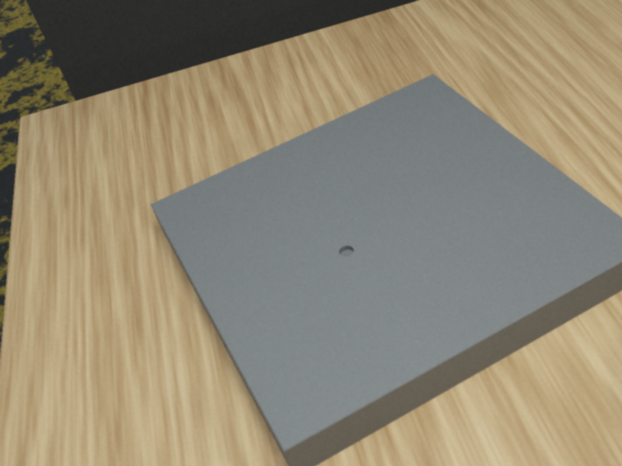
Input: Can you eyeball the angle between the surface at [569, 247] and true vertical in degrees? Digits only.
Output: 90
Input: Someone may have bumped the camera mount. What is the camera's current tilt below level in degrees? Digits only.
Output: 44
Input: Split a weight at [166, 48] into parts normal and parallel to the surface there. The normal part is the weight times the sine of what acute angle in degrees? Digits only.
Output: 0
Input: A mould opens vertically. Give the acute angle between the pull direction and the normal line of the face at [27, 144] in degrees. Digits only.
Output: 0
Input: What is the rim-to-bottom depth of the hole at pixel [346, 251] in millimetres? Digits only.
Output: 3
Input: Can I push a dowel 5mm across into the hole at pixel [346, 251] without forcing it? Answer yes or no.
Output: Yes
